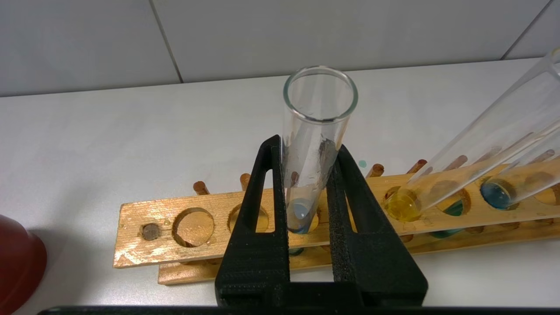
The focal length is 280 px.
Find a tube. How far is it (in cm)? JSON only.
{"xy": [518, 120], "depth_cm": 8.9}
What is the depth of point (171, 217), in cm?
15.8
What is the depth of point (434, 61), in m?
0.354
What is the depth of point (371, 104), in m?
0.320
